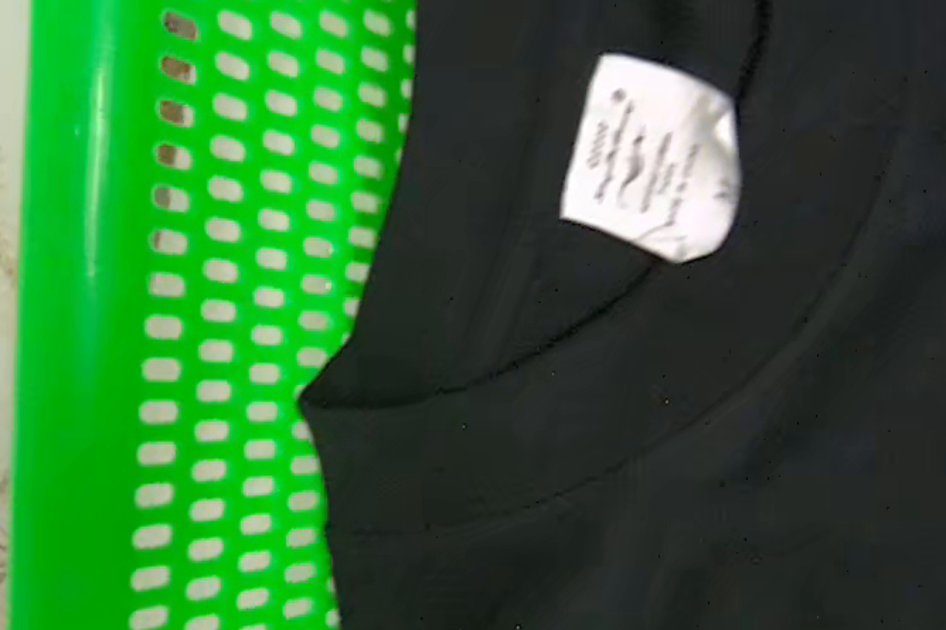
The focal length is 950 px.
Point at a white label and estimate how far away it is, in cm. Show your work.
Location: (652, 186)
Edge pixels: (576, 140), (739, 182)
Size in the image = sqrt((739 - 576)**2 + (182 - 140)**2) = 168 px
Real size ~ 3.1 cm
Depth = focal length * real size / size in the image = 950 * 3.1 / 168 = 17.5 cm
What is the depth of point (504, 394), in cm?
18.1
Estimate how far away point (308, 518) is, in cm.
19.0
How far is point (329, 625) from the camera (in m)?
0.20
